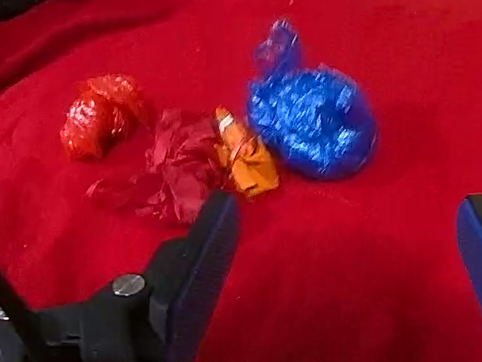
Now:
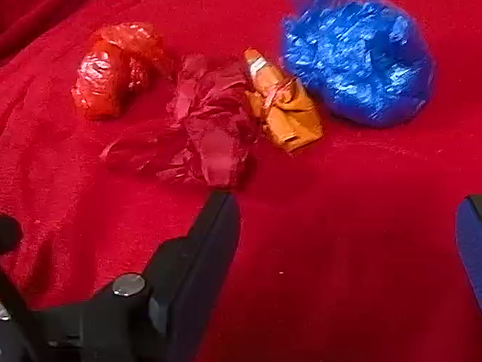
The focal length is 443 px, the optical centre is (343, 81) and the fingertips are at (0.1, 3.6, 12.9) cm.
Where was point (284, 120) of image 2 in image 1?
[246, 170]
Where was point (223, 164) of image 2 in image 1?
[193, 206]
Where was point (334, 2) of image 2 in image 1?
[293, 71]
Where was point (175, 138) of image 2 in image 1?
[152, 181]
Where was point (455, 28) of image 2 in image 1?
[400, 95]
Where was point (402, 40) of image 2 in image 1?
[345, 108]
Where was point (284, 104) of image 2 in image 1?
[247, 156]
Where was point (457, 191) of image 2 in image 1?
[398, 237]
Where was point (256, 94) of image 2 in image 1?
[223, 147]
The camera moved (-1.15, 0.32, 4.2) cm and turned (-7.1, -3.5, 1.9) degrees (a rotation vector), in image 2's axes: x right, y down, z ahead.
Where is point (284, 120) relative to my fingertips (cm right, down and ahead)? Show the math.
Match in image 1: (246, 170)
Lens distortion: small
Without the rotation = (246, 170) rotated by (7.1, 3.5, -1.9) degrees = (277, 116)
Shift in x = 277 - 284 = -7 px, too small to triangulate
Depth: about 24.7 cm
Right of the camera = (x - centre x) * depth / focal length = (284 - 343) * 24.7 / 443 = -3.3 cm
Down from the camera = (y - centre y) * depth / focal length = (120 - 81) * 24.7 / 443 = 2.2 cm
Offset = (right, down, depth) - fingertips = (-3.3, 2.2, 24.7) - (0.1, 3.6, 12.9) = (-3.4, -1.4, 11.8) cm
Between the fingers? no
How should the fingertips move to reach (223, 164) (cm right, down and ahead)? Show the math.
Match in image 1: (193, 206)
Lens distortion: too large to triangulate
Depth: about 20.9 cm
Right of the camera: about -5.9 cm
Down from the camera: about 4.1 cm
Offset = (right, down, depth) - fingertips = (-5.9, 4.1, 20.9) - (0.1, 3.6, 12.9) = (-6.0, 0.5, 8.0) cm
Between the fingers? no
